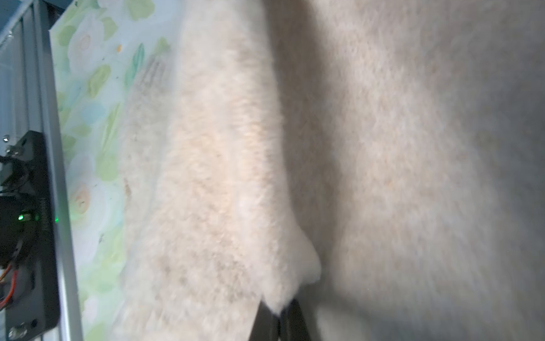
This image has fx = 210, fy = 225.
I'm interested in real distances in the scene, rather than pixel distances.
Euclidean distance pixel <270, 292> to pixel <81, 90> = 286 mm
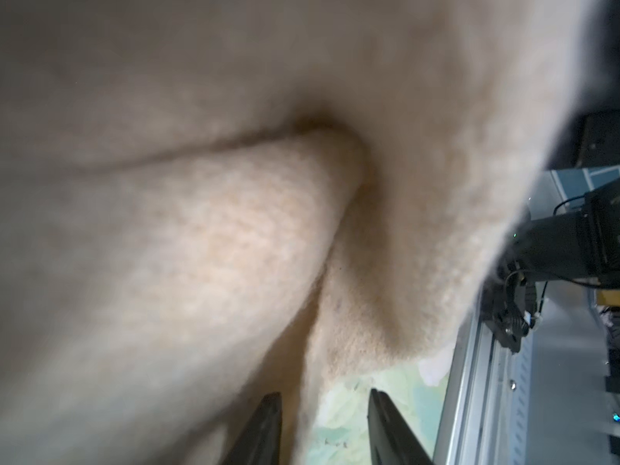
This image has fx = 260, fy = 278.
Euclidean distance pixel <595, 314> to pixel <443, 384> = 607 mm
